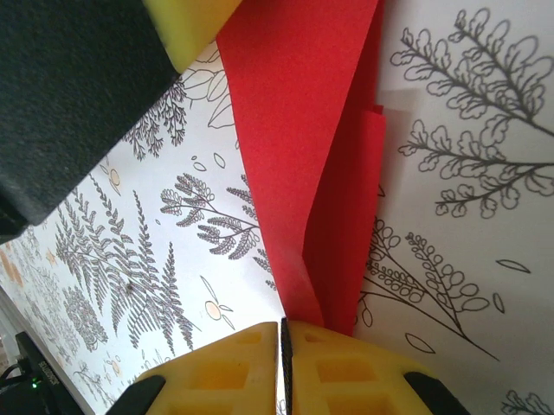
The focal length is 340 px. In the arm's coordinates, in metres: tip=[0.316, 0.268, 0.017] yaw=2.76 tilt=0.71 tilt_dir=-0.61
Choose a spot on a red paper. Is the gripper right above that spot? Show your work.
Red paper: pixel (291, 52)
Going straight down, the gripper lands at: (297, 324)
Offset right in the image ≈ 0.002 m
Offset up in the image ≈ 0.072 m
Image right, in the arm's axes = (cos(yaw), sin(yaw)) = (cos(2.76), sin(2.76)) = (-0.928, 0.372)
Image up, in the arm's axes = (-sin(yaw), cos(yaw)) = (-0.372, -0.928)
Move = offset right × image right + offset up × image up = 0.002 × (-0.928, 0.372) + 0.072 × (-0.372, -0.928) = (-0.029, -0.066) m
New position = tip + move = (0.316, 0.268) + (-0.029, -0.066) = (0.287, 0.202) m
Length of the move = √((-0.029)² + (-0.066)²) = 0.072 m
Lined up (within 0.02 m)? 0.072 ≥ 0.02, so no
